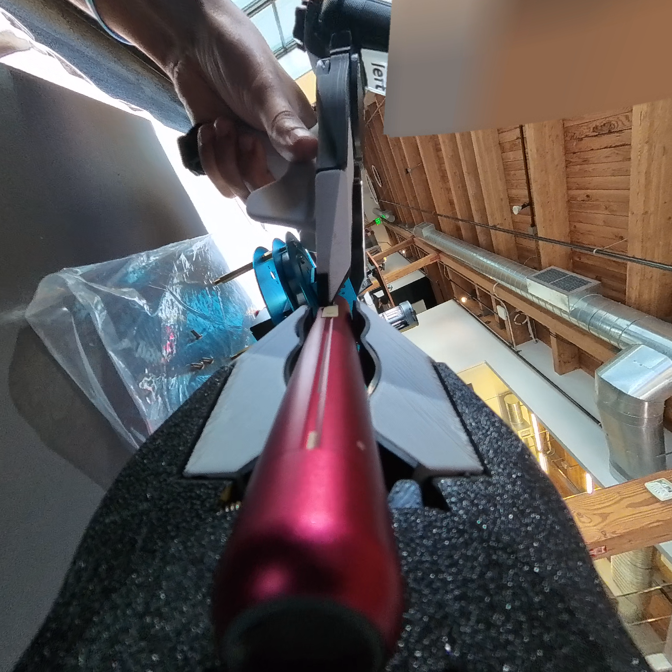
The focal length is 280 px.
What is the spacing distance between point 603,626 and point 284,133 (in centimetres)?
20.4

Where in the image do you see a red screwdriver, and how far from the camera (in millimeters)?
(320, 473), 48 millimeters

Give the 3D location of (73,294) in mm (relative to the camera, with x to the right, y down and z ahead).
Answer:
(-111, -17, 119)

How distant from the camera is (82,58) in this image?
149.2 cm

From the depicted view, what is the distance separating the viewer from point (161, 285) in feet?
0.568

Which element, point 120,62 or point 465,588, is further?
point 120,62

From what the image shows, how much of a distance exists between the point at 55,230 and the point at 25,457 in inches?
3.80

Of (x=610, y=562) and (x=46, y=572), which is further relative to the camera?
(x=610, y=562)

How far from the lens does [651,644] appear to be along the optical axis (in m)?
3.493

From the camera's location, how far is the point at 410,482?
61 millimetres

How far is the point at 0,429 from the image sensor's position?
8.2 centimetres

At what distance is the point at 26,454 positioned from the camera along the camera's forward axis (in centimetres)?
8.5

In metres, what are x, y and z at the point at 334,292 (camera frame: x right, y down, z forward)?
(-0.001, -0.021, 0.139)

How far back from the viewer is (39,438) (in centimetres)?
8.9

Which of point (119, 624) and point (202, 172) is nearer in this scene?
point (119, 624)

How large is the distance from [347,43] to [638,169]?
10.924 feet

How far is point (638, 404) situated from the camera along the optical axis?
229.1 cm

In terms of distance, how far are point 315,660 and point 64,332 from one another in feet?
0.438
